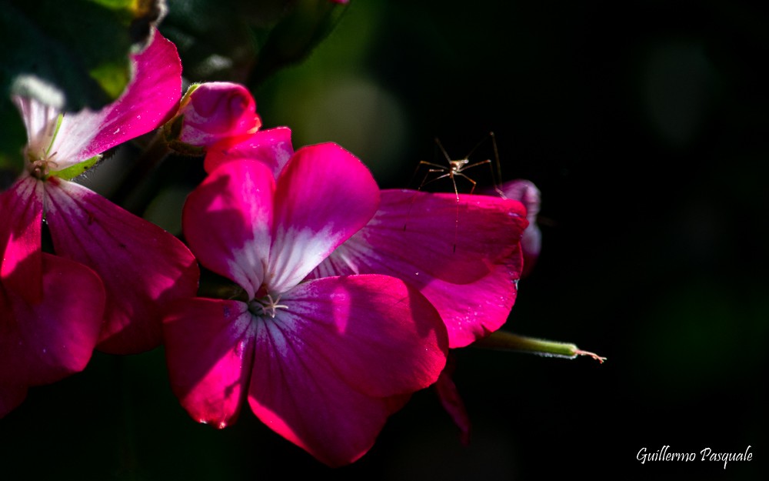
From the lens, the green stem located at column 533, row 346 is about 7 in away.
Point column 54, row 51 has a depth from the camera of 6 in.
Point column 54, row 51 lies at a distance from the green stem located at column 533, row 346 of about 3 in.
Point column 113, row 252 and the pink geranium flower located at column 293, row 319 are 1 in apart.
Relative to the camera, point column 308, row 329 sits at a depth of 6 in.
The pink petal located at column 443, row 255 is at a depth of 7 in.
